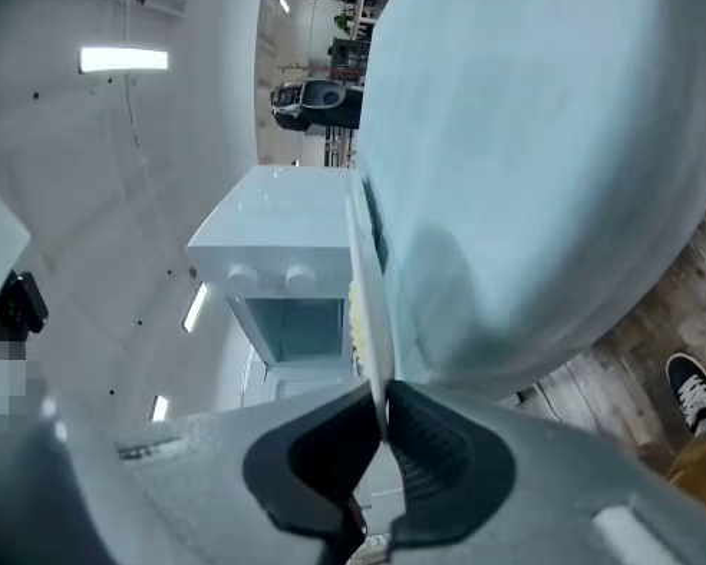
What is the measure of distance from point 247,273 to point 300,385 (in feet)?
1.274

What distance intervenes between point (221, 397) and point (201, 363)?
75.0cm

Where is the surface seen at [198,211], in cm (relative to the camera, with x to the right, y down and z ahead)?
(-301.9, -132.2, 372.1)

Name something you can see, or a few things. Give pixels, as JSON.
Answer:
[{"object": "plate", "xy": [370, 281]}]

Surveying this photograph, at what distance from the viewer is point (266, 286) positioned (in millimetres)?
285

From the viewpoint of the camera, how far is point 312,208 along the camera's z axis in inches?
12.53

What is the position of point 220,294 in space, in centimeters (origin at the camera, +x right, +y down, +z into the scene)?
(-19.3, 1.9, 29.7)

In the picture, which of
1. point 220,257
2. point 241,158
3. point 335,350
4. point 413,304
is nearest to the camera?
point 413,304

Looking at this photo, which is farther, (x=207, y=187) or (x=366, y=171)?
(x=207, y=187)

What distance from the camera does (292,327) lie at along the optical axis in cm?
64.5

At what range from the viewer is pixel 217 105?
254.2 centimetres

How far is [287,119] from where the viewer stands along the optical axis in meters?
1.791

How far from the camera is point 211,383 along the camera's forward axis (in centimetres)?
319.3

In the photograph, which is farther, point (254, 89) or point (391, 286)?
point (254, 89)

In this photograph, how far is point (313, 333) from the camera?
63.9 centimetres

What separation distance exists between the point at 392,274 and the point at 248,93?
3.970 metres

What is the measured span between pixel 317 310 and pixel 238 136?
12.286 feet

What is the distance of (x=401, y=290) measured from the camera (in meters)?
0.229
